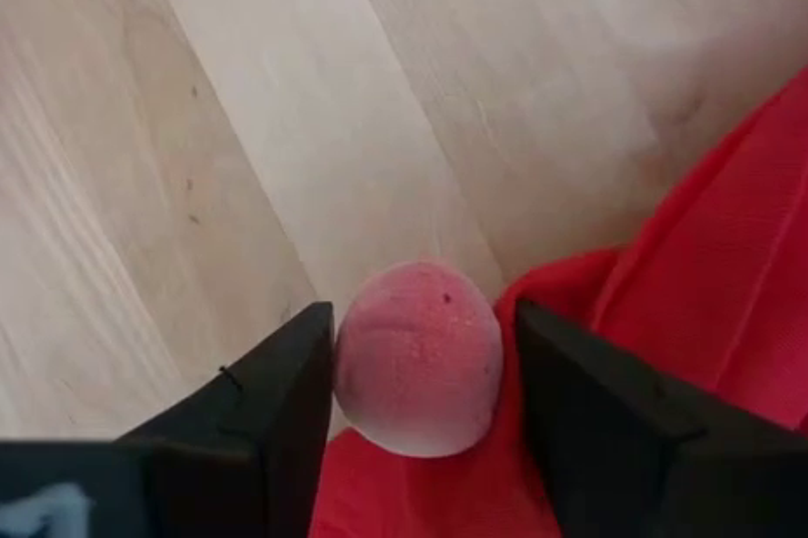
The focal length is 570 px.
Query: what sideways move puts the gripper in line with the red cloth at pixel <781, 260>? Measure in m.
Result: Right 0.076 m
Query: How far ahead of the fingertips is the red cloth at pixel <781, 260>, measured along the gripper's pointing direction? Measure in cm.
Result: ~1.1 cm
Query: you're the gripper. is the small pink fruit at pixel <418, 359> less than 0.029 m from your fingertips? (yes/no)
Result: Yes
